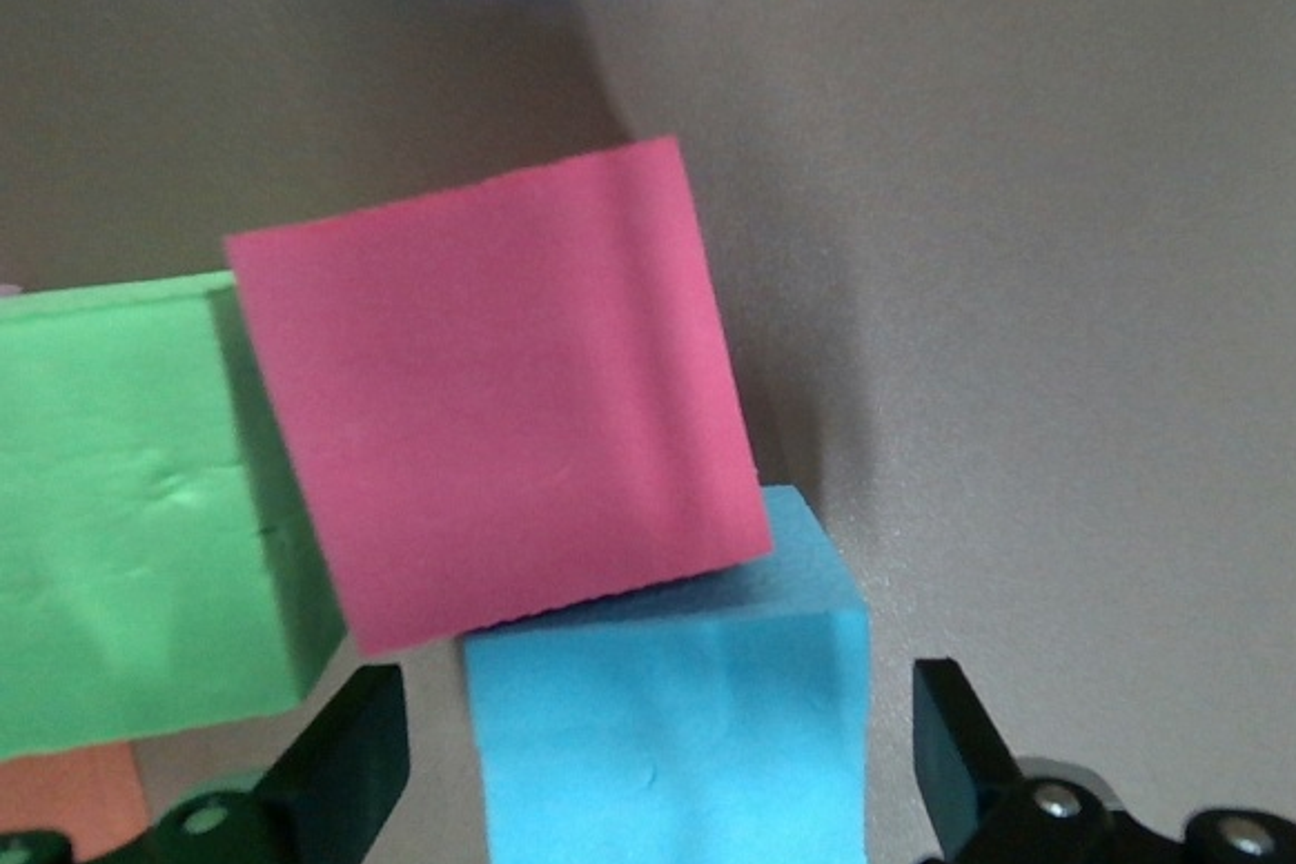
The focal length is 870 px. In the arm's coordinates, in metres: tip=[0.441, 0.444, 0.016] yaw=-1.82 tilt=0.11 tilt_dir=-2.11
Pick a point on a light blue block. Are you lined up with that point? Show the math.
Light blue block: at (671, 733)
Where the gripper would land: (660, 671)
Error right in the image ≈ 0.000 m
Error up in the image ≈ 0.012 m, ignoring height (the point only appears below the landing spot because of the viewpoint)
Image right, in the arm's axes = (cos(yaw), sin(yaw)) = (cos(-1.82), sin(-1.82)) = (-0.247, -0.969)
Image up, in the arm's axes = (-sin(yaw), cos(yaw)) = (0.969, -0.247)
Move = error right × image right + error up × image up = 0.000 × (-0.247, -0.969) + 0.012 × (0.969, -0.247) = (0.012, -0.003) m
Target = tip + move = (0.441, 0.444) + (0.012, -0.003) = (0.453, 0.441) m
Length of the move = √(0.012² + (-0.003)²) = 0.012 m
Lined up (within 0.02 m)? 0.012 < 0.02, so yes
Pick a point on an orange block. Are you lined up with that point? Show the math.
Orange block: at (81, 793)
Where the gripper would land: (660, 671)
Error right in the image ≈ -0.104 m
Error up in the image ≈ -0.015 m
Image right, in the arm's axes = (cos(yaw), sin(yaw)) = (cos(-1.82), sin(-1.82)) = (-0.247, -0.969)
Image up, in the arm's axes = (-sin(yaw), cos(yaw)) = (0.969, -0.247)
Move = error right × image right + error up × image up = -0.104 × (-0.247, -0.969) + (-0.015) × (0.969, -0.247) = (0.011, 0.104) m
Target = tip + move = (0.441, 0.444) + (0.011, 0.104) = (0.452, 0.548) m
Length of the move = √(0.011² + 0.104²) = 0.105 m
Lined up (within 0.02 m)? 0.105 ≥ 0.02, so no
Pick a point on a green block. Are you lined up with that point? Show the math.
Green block: at (165, 588)
Where the gripper would land: (660, 671)
Error right in the image ≈ -0.063 m
Error up in the image ≈ 0.040 m
Image right, in the arm's axes = (cos(yaw), sin(yaw)) = (cos(-1.82), sin(-1.82)) = (-0.247, -0.969)
Image up, in the arm's axes = (-sin(yaw), cos(yaw)) = (0.969, -0.247)
Move = error right × image right + error up × image up = -0.063 × (-0.247, -0.969) + 0.040 × (0.969, -0.247) = (0.054, 0.051) m
Target = tip + move = (0.441, 0.444) + (0.054, 0.051) = (0.495, 0.495) m
Length of the move = √(0.054² + 0.051²) = 0.074 m
Lined up (within 0.02 m)? 0.074 ≥ 0.02, so no
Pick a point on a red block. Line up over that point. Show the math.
Red block: at (497, 370)
Where the gripper would land: (660, 671)
Error right in the image ≈ -0.020 m
Error up in the image ≈ 0.067 m
Image right, in the arm's axes = (cos(yaw), sin(yaw)) = (cos(-1.82), sin(-1.82)) = (-0.247, -0.969)
Image up, in the arm's axes = (-sin(yaw), cos(yaw)) = (0.969, -0.247)
Move = error right × image right + error up × image up = -0.020 × (-0.247, -0.969) + 0.067 × (0.969, -0.247) = (0.070, 0.003) m
Target = tip + move = (0.441, 0.444) + (0.070, 0.003) = (0.511, 0.447) m
Length of the move = √(0.070² + 0.003²) = 0.070 m
Lined up already (within 0.02 m)? 0.070 ≥ 0.02, so no
